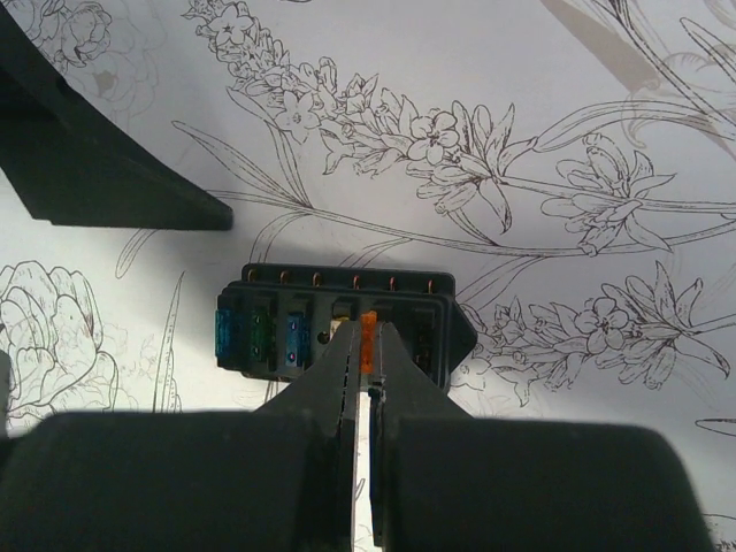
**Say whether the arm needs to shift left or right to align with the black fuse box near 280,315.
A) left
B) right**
A

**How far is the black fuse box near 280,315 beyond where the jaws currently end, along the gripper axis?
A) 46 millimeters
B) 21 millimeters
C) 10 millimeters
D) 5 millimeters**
B

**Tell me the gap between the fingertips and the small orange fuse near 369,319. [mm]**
9 millimeters

